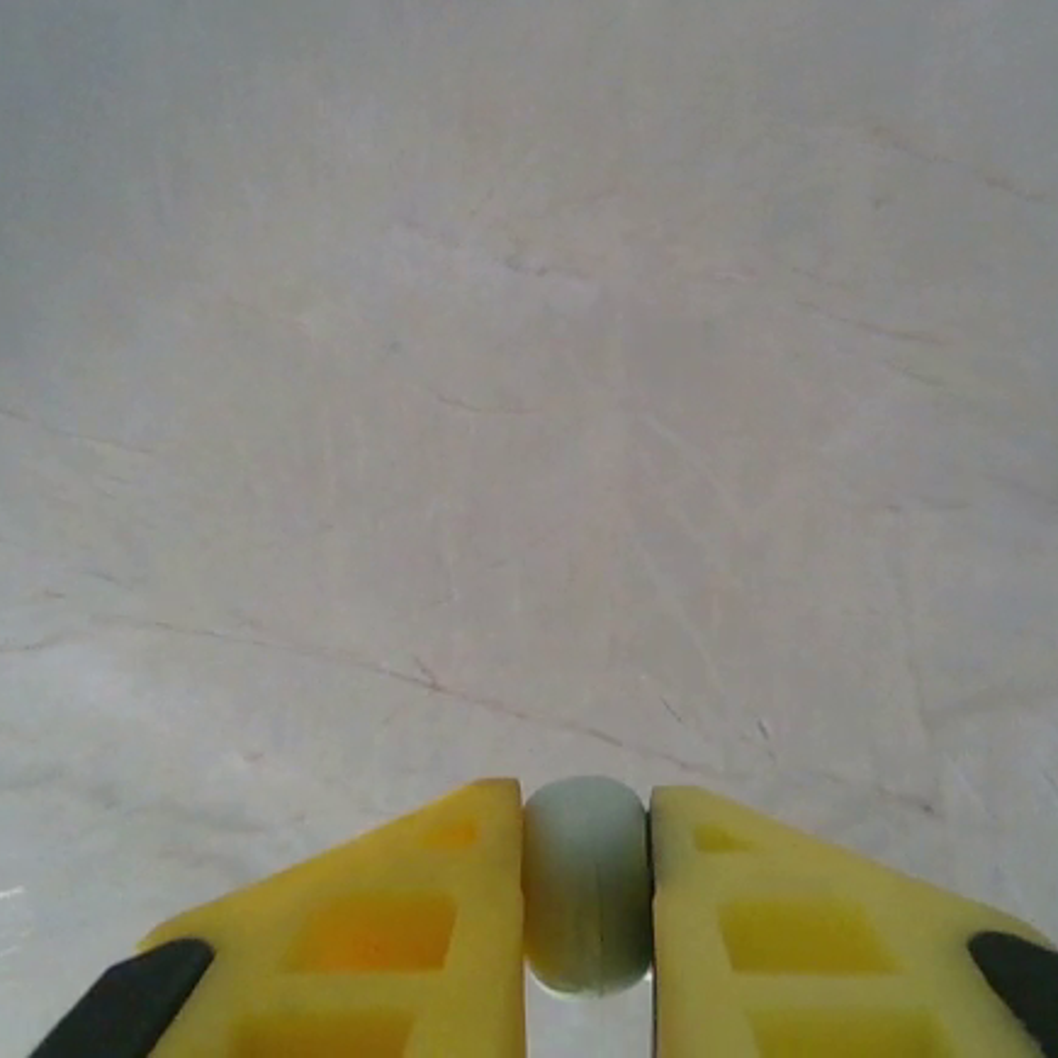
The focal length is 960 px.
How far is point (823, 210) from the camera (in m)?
0.17
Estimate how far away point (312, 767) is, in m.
0.19
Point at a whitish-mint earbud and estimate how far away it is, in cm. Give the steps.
Position in the image: (587, 893)
Endpoints: (587, 777), (587, 993)
Span in pixels = 993 - 777 = 216 px
True span ≈ 1.7 cm
Distance = focal length · true span / span in pixels = 960 · 1.7 / 216 = 7.6 cm
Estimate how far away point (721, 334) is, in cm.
17.3
